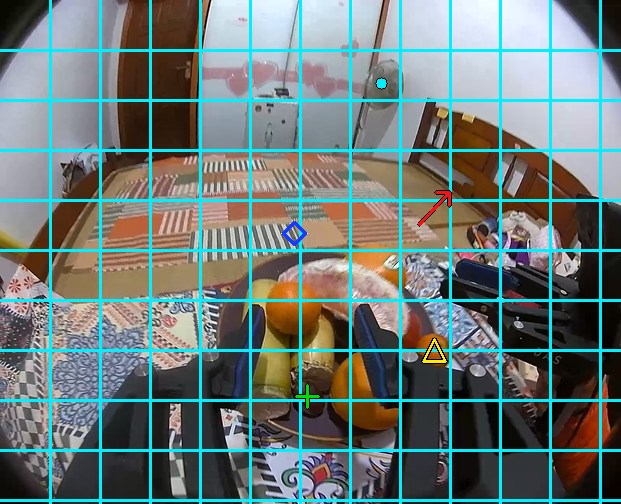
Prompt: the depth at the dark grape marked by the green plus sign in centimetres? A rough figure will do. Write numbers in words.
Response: fourteen centimetres

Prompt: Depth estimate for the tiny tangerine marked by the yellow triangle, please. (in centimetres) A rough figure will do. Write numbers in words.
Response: fifteen centimetres

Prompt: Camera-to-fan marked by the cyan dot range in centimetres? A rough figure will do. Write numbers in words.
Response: one hundred thirty-five centimetres

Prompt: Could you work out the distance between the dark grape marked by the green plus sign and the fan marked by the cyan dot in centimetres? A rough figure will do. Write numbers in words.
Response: one hundred eighty-three centimetres

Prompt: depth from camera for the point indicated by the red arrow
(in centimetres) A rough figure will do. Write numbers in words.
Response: one hundred twenty-four centimetres

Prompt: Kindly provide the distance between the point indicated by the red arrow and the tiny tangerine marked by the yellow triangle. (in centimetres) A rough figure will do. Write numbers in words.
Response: one hundred thirty-eight centimetres

